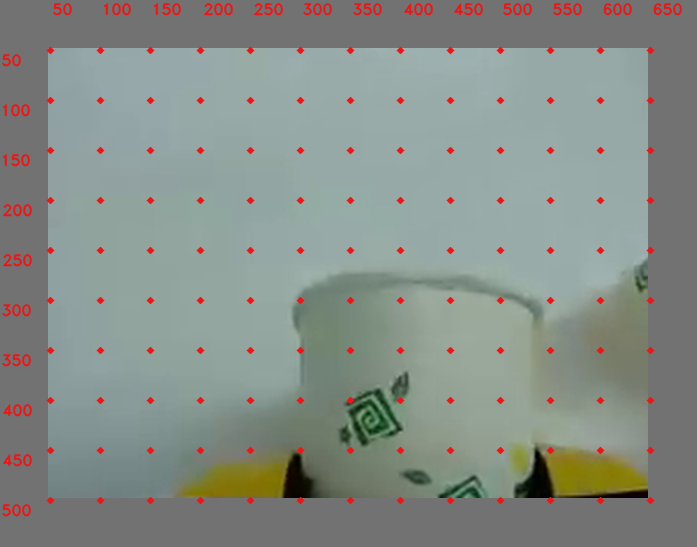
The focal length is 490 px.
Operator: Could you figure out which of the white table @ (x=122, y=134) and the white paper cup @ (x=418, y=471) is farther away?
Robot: the white table
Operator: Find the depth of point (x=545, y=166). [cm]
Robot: 29.1 centimetres
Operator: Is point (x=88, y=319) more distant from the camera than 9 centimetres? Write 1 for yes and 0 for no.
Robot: 1
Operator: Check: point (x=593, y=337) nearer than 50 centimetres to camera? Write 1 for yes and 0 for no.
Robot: 1
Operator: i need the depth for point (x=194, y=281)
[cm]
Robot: 22.9 centimetres
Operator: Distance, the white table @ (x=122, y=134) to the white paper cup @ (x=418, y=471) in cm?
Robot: 28.2 centimetres
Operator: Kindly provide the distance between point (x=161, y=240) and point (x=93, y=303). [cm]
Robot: 4.9 centimetres
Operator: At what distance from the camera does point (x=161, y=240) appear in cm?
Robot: 24.1 centimetres
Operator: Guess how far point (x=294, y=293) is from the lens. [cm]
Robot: 22.9 centimetres
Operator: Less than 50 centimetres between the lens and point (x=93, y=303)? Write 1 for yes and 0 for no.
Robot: 1
